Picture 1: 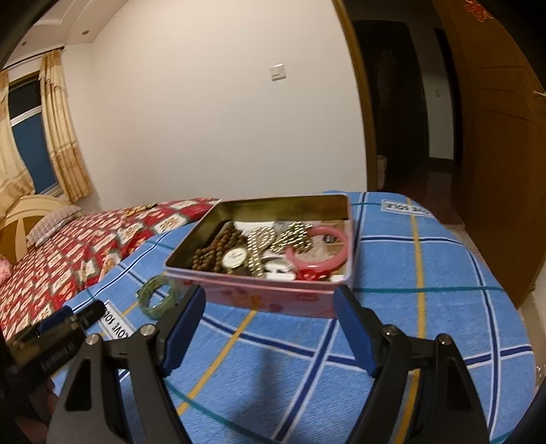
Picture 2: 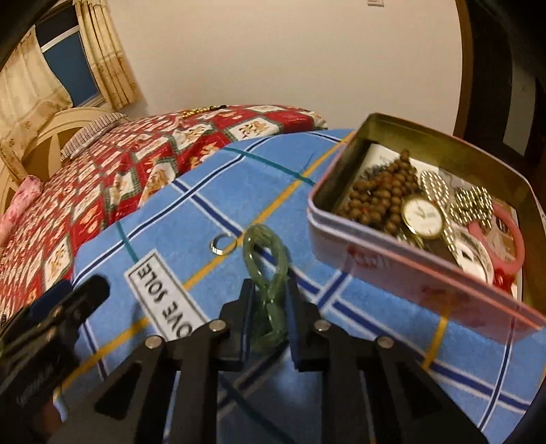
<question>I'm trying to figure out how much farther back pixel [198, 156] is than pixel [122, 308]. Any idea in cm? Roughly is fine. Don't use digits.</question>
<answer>sixteen centimetres</answer>
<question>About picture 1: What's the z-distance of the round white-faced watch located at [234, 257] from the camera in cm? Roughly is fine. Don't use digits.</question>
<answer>twenty-four centimetres</answer>
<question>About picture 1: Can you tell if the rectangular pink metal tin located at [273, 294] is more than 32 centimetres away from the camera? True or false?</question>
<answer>false</answer>
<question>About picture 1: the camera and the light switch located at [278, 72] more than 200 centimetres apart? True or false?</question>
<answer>false</answer>
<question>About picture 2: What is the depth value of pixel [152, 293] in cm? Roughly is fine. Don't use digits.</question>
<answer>thirteen centimetres</answer>
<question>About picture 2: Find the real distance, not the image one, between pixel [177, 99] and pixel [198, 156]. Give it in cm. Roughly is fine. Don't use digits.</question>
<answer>two hundred three centimetres</answer>
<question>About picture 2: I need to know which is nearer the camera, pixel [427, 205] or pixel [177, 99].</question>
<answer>pixel [427, 205]</answer>
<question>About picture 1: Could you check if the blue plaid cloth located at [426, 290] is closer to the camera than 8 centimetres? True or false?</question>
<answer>false</answer>
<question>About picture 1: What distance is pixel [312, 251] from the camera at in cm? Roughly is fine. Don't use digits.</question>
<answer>twenty-four centimetres</answer>
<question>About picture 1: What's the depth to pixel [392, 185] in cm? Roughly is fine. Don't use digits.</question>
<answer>one hundred seventy-nine centimetres</answer>
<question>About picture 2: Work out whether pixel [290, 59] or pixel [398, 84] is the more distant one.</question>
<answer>pixel [290, 59]</answer>
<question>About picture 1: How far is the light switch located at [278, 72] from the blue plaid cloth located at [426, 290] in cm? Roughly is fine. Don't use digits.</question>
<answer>one hundred twenty-five centimetres</answer>
